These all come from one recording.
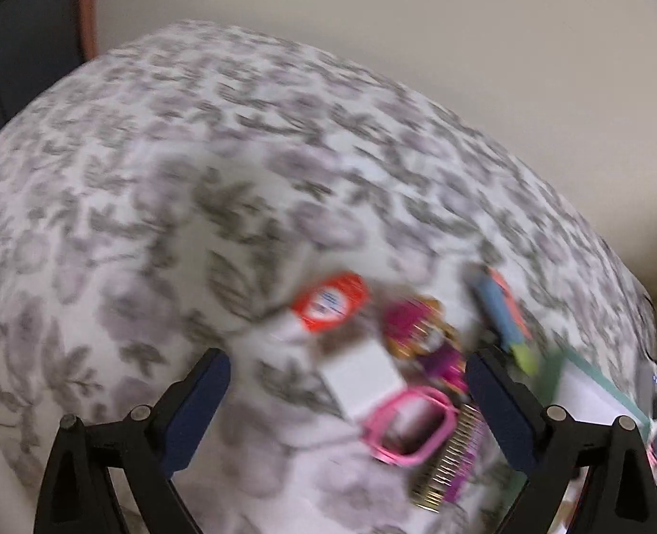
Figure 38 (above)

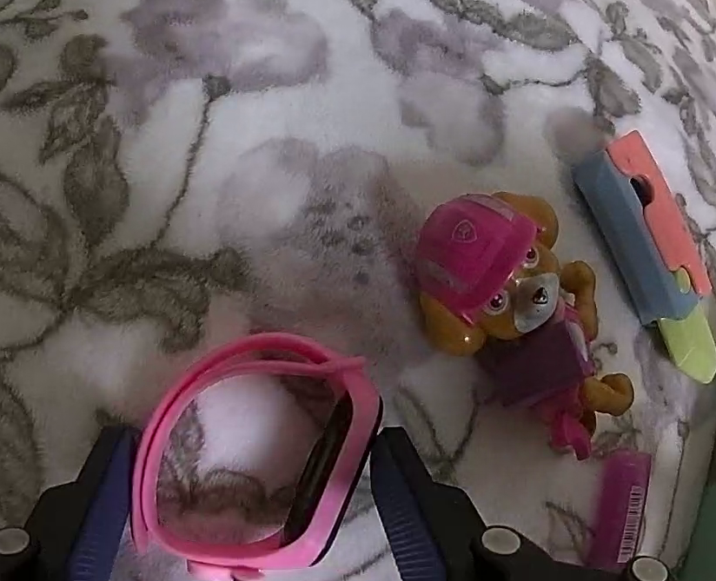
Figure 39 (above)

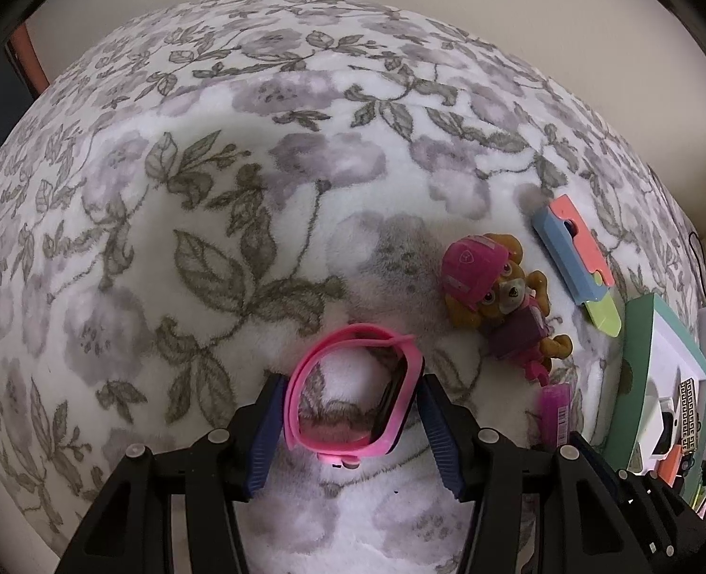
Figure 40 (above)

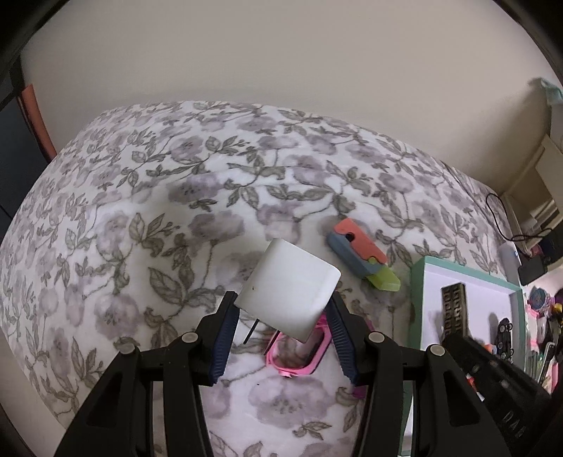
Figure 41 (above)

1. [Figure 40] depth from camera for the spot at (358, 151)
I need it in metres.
0.162 meters or so.
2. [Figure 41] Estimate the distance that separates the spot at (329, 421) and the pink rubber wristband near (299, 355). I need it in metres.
0.079 meters
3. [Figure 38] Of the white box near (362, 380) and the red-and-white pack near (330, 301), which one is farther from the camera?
That would be the red-and-white pack.
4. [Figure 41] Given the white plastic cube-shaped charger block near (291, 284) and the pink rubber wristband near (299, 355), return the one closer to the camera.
The white plastic cube-shaped charger block is closer.
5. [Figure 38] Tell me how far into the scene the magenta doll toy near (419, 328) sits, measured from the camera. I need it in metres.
I'd estimate 0.183 meters.
